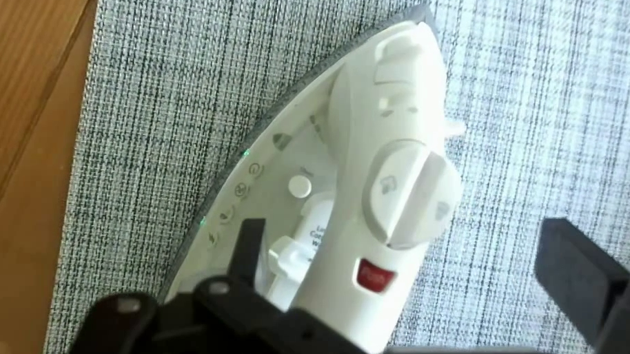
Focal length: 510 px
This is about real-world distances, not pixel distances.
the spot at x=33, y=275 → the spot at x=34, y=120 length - 7.8 centimeters
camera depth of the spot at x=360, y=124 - 18.7 centimeters
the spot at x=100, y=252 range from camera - 25.8 centimeters
